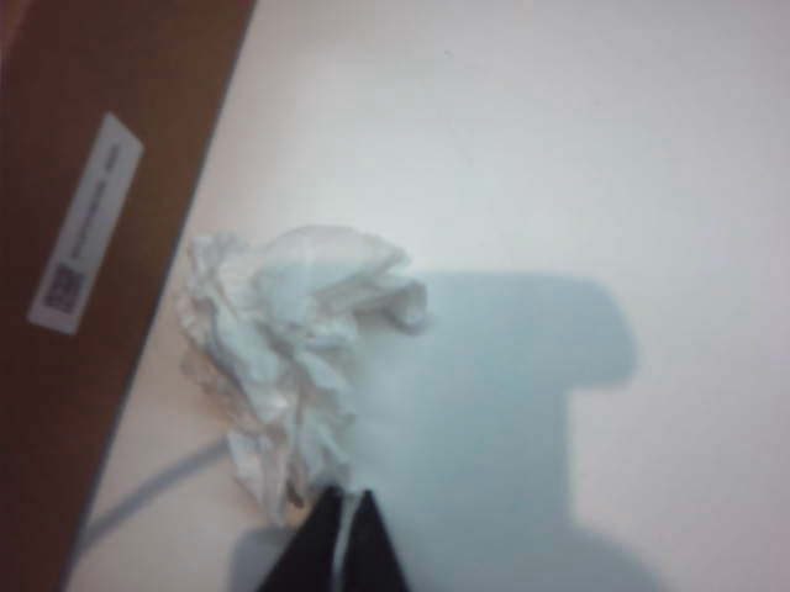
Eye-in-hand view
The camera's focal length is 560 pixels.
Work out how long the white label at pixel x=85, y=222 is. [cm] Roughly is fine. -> 4 cm
